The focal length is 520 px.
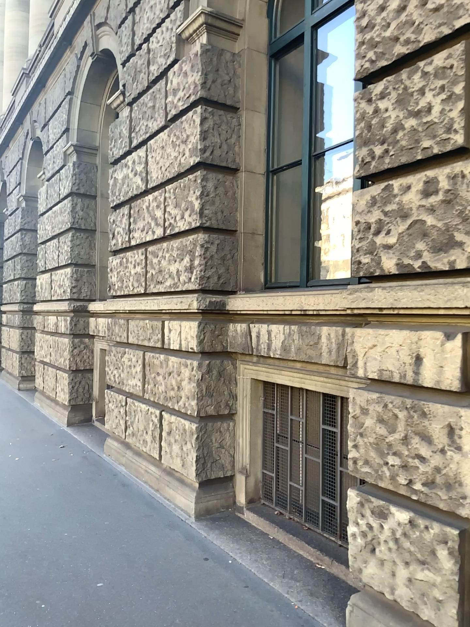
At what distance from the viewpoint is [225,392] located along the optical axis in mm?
4172

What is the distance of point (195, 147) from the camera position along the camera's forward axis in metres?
4.34

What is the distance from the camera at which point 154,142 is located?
4918 millimetres

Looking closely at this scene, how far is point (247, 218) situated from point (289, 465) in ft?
6.61

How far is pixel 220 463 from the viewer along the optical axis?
13.7 ft

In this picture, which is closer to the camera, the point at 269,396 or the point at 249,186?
the point at 269,396

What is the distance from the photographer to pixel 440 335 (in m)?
2.26

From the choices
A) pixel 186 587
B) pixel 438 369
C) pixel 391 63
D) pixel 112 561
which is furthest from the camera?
pixel 112 561

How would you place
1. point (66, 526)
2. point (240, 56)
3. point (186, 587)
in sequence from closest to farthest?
point (186, 587), point (66, 526), point (240, 56)

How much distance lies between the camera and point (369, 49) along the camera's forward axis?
2637mm

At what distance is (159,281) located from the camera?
470cm

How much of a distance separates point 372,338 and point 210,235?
6.53 ft

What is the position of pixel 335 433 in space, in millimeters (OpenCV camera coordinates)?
(682, 853, 3475)

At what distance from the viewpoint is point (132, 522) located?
3.98m

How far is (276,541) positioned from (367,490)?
132 cm

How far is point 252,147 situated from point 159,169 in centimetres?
95

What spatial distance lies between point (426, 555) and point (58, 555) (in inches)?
93.8

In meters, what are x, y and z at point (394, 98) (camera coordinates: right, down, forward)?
(0.76, -1.00, 2.46)

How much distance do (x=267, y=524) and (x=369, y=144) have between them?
276cm

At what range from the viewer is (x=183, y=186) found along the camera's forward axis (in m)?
4.48

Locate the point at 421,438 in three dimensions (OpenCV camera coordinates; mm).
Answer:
(828, 583, 2285)

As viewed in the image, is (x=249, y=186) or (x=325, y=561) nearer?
(x=325, y=561)

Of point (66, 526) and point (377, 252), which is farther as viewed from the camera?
point (66, 526)
